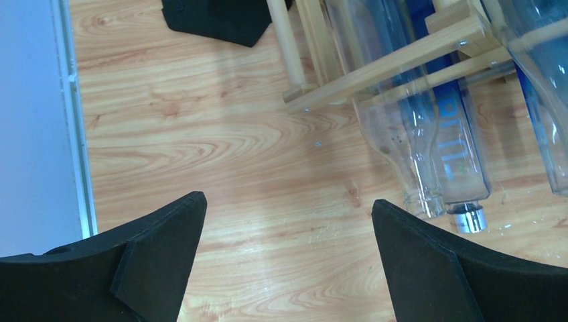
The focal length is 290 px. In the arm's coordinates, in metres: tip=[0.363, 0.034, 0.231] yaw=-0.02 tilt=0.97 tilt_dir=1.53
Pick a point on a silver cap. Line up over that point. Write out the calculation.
Silver cap: at (470, 223)
Going straight down, the gripper lands at: (283, 195)
Gap right in the image: about 0.189 m
Gap up in the image: about -0.024 m
Image right, in the arm's axes = (cos(yaw), sin(yaw)) = (cos(-0.02), sin(-0.02)) = (1.000, -0.020)
Image up, in the arm's axes = (-sin(yaw), cos(yaw)) = (0.020, 1.000)
Move = gap right * image right + gap up * image up = 0.189 * (1.000, -0.020) + (-0.024) * (0.020, 1.000) = (0.189, -0.028) m
New position = tip + move = (0.363, 0.034) + (0.189, -0.028) = (0.552, 0.006) m
Distance to move = sqrt(0.189^2 + (-0.028)^2) = 0.191 m
Lined up already (within 0.02 m)? 0.191 >= 0.02, so no
